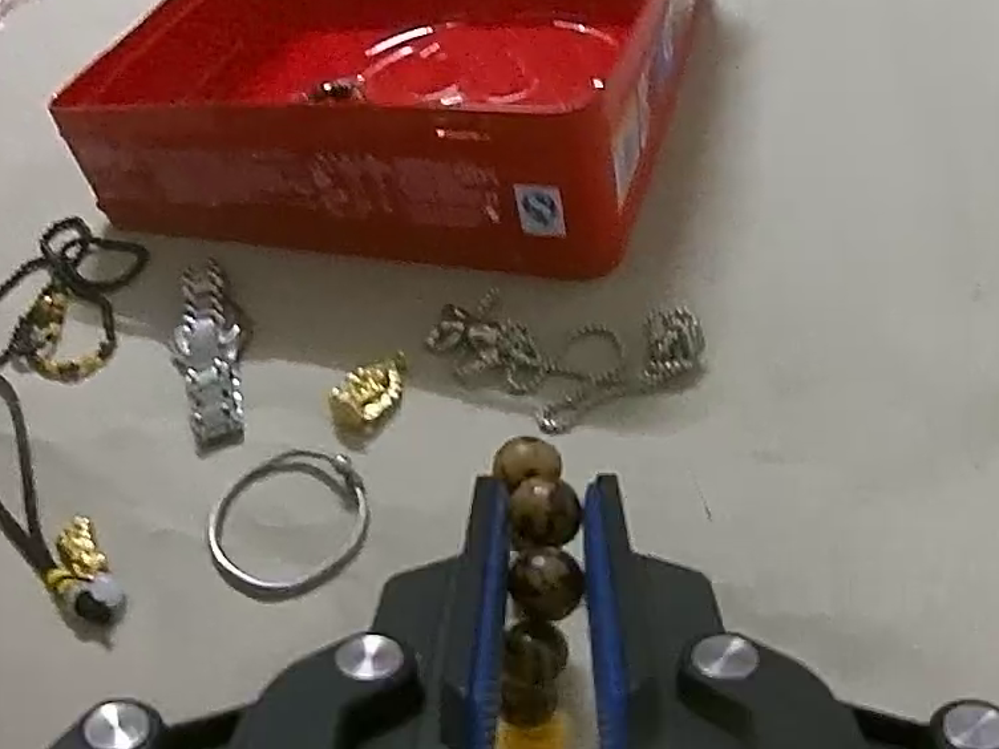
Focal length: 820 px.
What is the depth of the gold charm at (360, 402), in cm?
26.2
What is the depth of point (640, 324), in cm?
25.7
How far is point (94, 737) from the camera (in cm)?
6.3
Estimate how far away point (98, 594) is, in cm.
20.2
